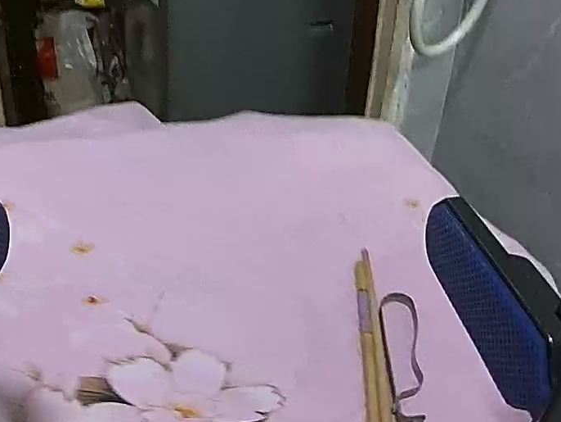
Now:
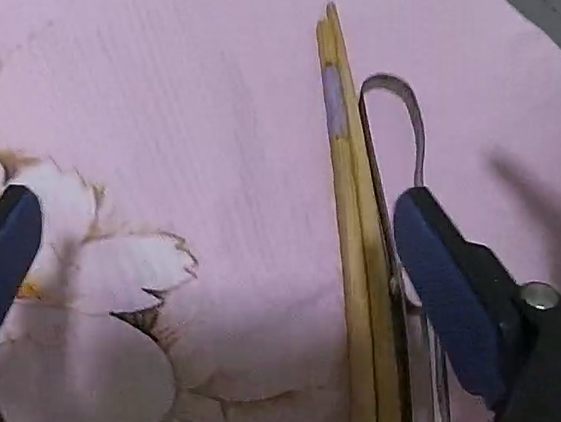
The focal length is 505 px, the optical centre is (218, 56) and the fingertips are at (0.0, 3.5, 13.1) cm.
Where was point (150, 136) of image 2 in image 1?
[255, 335]
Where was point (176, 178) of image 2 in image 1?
[271, 357]
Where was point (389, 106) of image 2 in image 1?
[398, 313]
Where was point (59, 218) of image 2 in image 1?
[205, 377]
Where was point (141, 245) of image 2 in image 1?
[253, 391]
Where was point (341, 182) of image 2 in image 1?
[366, 357]
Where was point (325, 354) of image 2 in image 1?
out of view
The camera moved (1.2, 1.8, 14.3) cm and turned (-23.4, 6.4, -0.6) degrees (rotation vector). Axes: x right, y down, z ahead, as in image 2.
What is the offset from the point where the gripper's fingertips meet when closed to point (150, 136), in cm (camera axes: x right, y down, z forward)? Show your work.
In image 1: (255, 335)
Lens distortion: too large to triangulate
Estimated depth ≈ 17.4 cm
Right of the camera = (x − centre x) × depth / focal length = (150 − 218) × 17.4 / 505 = -2.3 cm
Down from the camera = (y − centre y) × depth / focal length = (136 − 56) × 17.4 / 505 = 2.8 cm
Offset = (right, down, depth) − fingertips = (-2.3, 2.8, 17.4) − (0.0, 3.5, 13.1) = (-2.3, -0.7, 4.3) cm
Between the fingers? no
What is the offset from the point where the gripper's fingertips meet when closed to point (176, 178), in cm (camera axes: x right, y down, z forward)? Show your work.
In image 1: (271, 357)
Lens distortion: too large to triangulate
Estimated depth ≈ 16.3 cm
Right of the camera = (x − centre x) × depth / focal length = (176 − 218) × 16.3 / 505 = -1.4 cm
Down from the camera = (y − centre y) × depth / focal length = (178 − 56) × 16.3 / 505 = 3.9 cm
Offset = (right, down, depth) − fingertips = (-1.4, 3.9, 16.3) − (0.0, 3.5, 13.1) = (-1.4, 0.4, 3.2) cm
Between the fingers? no
